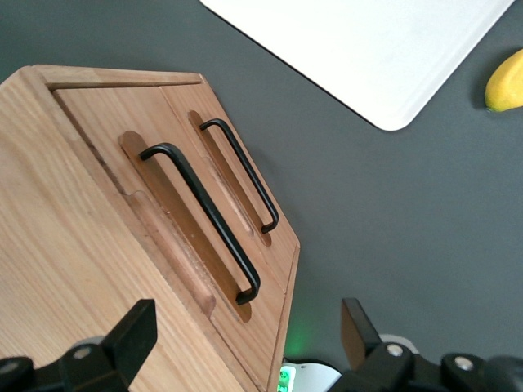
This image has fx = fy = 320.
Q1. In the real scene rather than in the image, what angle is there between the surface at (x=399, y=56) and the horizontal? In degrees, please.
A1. about 0 deg

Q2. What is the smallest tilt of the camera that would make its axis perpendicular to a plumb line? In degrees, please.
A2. about 66 deg

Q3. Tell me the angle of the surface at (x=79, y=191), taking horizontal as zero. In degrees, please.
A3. about 0 deg

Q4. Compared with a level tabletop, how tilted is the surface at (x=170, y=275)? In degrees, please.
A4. about 89 deg

